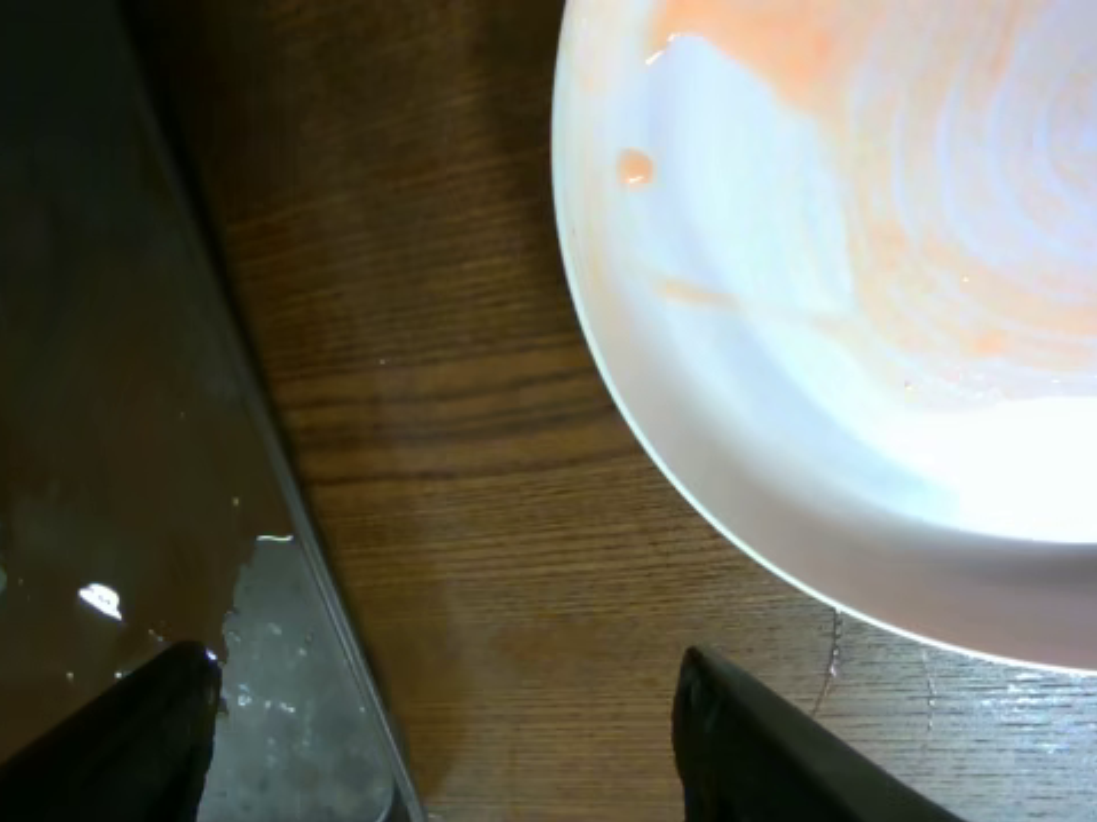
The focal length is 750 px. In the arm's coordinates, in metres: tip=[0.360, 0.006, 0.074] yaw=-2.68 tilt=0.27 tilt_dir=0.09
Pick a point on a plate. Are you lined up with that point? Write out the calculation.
Plate: pixel (866, 175)
Where the gripper would land: (530, 449)
Error right in the image: about 0.057 m
Error up in the image: about 0.061 m
Image right, in the arm's axes = (cos(yaw), sin(yaw)) = (cos(-2.68), sin(-2.68)) = (-0.895, -0.445)
Image up, in the arm's axes = (-sin(yaw), cos(yaw)) = (0.445, -0.895)
Move = error right * image right + error up * image up = 0.057 * (-0.895, -0.445) + 0.061 * (0.445, -0.895) = (-0.024, -0.080) m
New position = tip + move = (0.360, 0.006) + (-0.024, -0.080) = (0.336, -0.074) m
Length of the move = sqrt((-0.024)^2 + (-0.080)^2) = 0.084 m
Lined up (within 0.02 m)? 0.084 >= 0.02, so no
